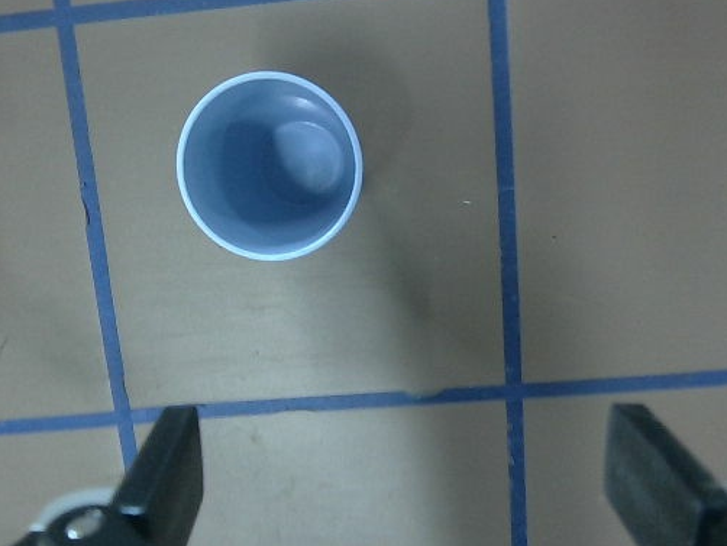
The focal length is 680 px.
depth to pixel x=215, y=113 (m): 0.299
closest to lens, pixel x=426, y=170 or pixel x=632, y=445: pixel x=632, y=445
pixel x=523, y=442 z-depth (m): 0.410
